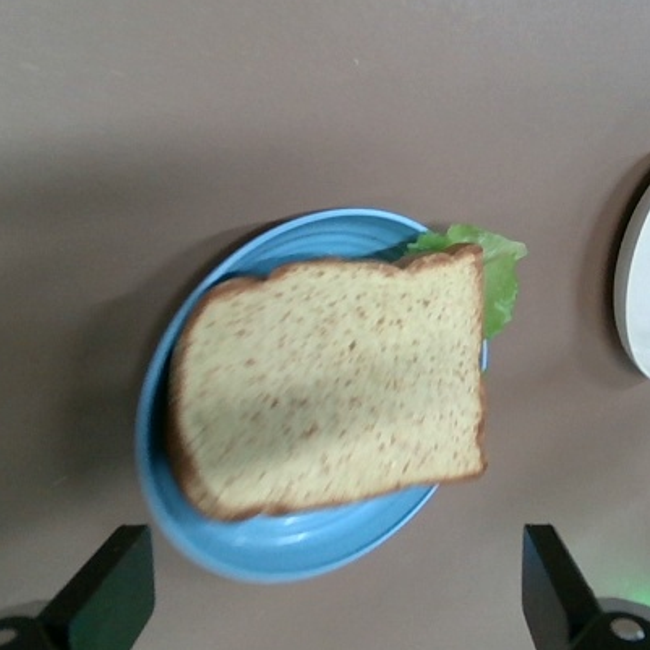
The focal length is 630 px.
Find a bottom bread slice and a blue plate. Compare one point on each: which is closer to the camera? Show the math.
Bottom bread slice: pixel (326, 389), depth ≈ 30.1 cm
Blue plate: pixel (300, 545), depth ≈ 34.9 cm
Compare the depths: 30.1 < 34.9
Answer: bottom bread slice
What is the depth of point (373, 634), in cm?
42.0
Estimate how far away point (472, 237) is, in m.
0.352
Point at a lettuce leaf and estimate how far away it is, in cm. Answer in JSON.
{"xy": [501, 252], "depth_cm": 34.8}
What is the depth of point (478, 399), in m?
0.342
